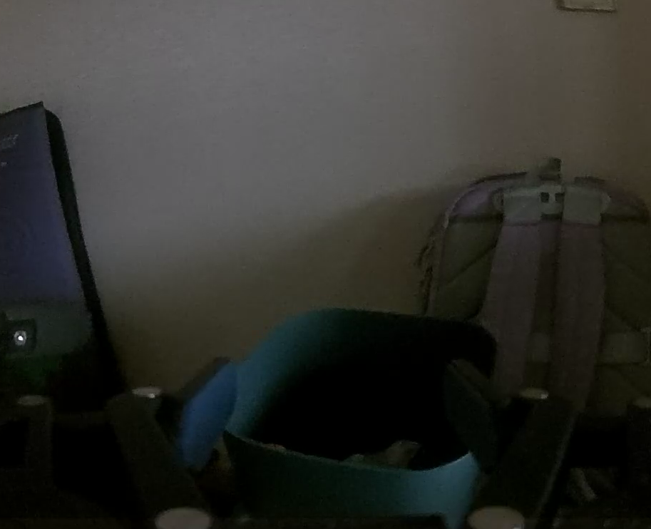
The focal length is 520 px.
(1) Roughly how far is point (187,192) from point (20,88) in the actual scene? Report lengths in centimeters.
Solution: 46 centimeters
(2) From the camera's point of view, how much farther is point (187,192) than point (135,440)? Report lengths in centimeters.
Solution: 80 centimeters
(3) At what distance from the camera does point (20,88) appear? Report lengths in centimeters.
Solution: 92 centimeters
(4) For this photo, is point (635,223) or point (95,46) closer to the camera?
Solution: point (635,223)
(5) Point (635,223) and point (271,358): distance? Report lengths in centimeters.
Solution: 47 centimeters
(6) Measure how far point (135,440) and point (95,46) are from each other. Report lengths in centimeters.
Solution: 95 centimeters
